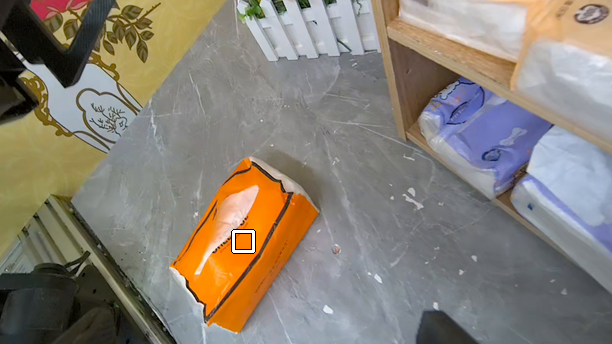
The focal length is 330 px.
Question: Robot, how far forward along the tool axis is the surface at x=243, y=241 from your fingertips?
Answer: 19.1 cm.

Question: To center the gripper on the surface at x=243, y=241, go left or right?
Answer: Left.

